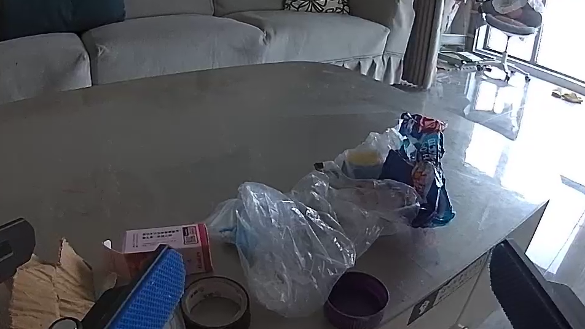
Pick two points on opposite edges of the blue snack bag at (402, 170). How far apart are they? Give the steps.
Physical size ≈ 5.3 cm
Edges: (382, 173), (441, 167)
Size in pixels = √((441 − 382)² + (173 − 167)²) = 59 px
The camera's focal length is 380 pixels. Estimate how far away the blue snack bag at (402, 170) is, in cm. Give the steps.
Distance from the camera = focal length × physical size ÷ size in pixels = 380 × 5.3 ÷ 59 = 34.1 cm
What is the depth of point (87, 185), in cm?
34.3
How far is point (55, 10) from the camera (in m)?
1.179
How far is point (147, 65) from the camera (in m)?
1.209
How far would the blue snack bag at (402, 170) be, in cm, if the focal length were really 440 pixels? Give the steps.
Distance from the camera = focal length × physical size ÷ size in pixels = 440 × 5.3 ÷ 59 = 39.5 cm
